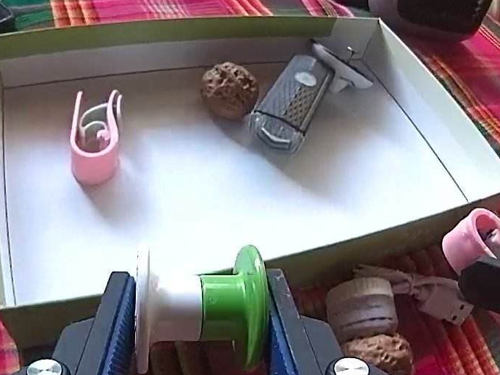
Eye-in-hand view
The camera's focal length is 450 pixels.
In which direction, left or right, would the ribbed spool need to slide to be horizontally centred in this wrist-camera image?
Left.
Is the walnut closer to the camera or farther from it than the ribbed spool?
Farther.
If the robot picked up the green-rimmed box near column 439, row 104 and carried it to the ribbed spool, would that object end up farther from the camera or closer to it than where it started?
Closer.
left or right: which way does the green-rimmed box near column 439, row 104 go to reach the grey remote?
Left.
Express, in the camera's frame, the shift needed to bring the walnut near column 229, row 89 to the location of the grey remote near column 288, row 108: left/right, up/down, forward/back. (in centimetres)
Right 2.9 centimetres, then down 1.0 centimetres, then back 0.7 centimetres.
